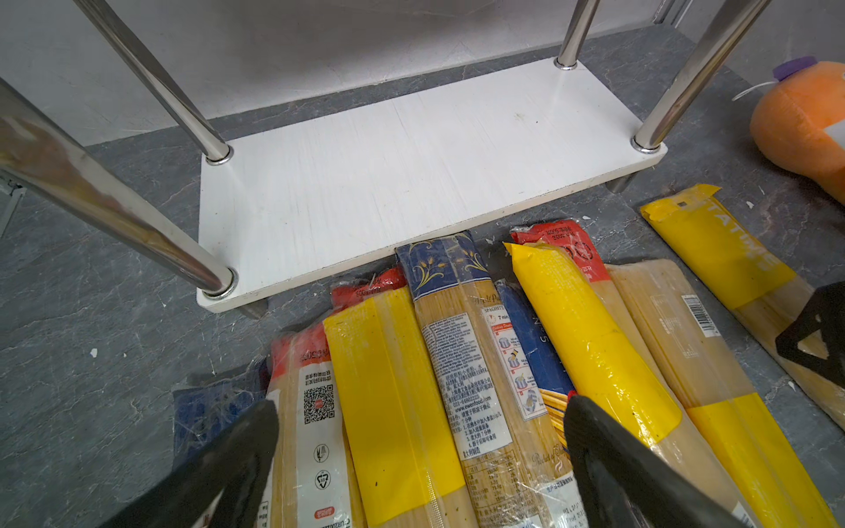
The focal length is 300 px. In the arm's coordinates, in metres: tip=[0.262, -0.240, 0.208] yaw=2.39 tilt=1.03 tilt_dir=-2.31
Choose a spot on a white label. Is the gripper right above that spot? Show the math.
White label: pixel (471, 400)
Spot straight below the gripper: (422, 437)
Gap right in the image: about 0.035 m
Gap up in the image: about 0.020 m
Image right, in the arm's axes = (cos(yaw), sin(yaw)) = (cos(2.39), sin(2.39)) = (-0.731, 0.683)
Image up, in the arm's axes = (-sin(yaw), cos(yaw)) = (-0.683, -0.731)
Move = gap right * image right + gap up * image up = 0.035 * (-0.731, 0.683) + 0.020 * (-0.683, -0.731) = (-0.039, 0.009) m
New position = tip + move = (0.262, -0.240) + (-0.039, 0.009) = (0.223, -0.231) m
Distance to move = sqrt((-0.039)^2 + 0.009^2) = 0.040 m
Lined up (within 0.02 m)? 0.040 >= 0.02, so no
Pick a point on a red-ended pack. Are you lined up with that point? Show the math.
Red-ended pack: pixel (561, 233)
Spot straight below the gripper: (422, 437)
Gap right in the image: about 0.150 m
Gap up in the image: about 0.173 m
Image right, in the arm's axes = (cos(yaw), sin(yaw)) = (cos(2.39), sin(2.39)) = (-0.731, 0.683)
Image up, in the arm's axes = (-sin(yaw), cos(yaw)) = (-0.683, -0.731)
Move = gap right * image right + gap up * image up = 0.150 * (-0.731, 0.683) + 0.173 * (-0.683, -0.731) = (-0.228, -0.024) m
New position = tip + move = (0.262, -0.240) + (-0.228, -0.024) = (0.034, -0.264) m
Distance to move = sqrt((-0.228)^2 + (-0.024)^2) = 0.229 m
Lined up (within 0.02 m)? 0.229 >= 0.02, so no
